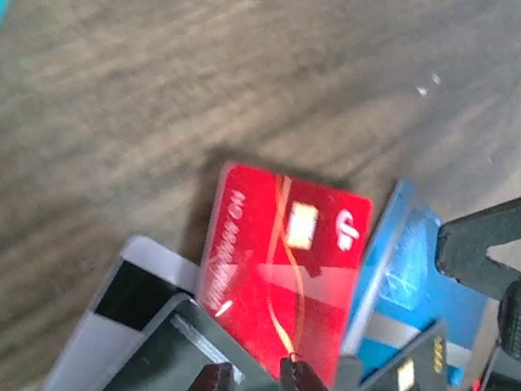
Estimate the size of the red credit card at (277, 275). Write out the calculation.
True span ≈ 4.7 cm
Endpoints: (258, 360), (300, 180)
Apparent span = √((300 − 258)² + (360 − 180)²) = 185 px
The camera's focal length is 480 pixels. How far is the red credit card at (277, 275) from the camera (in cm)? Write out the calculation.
Depth = focal length × true span ÷ apparent span = 480 × 4.7 ÷ 185 = 12.2 cm
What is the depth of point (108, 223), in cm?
9.7
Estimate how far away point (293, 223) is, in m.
0.12
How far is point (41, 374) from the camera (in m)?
0.09
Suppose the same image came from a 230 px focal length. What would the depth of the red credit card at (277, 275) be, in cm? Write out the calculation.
Depth = focal length × true span ÷ apparent span = 230 × 4.7 ÷ 185 = 5.8 cm
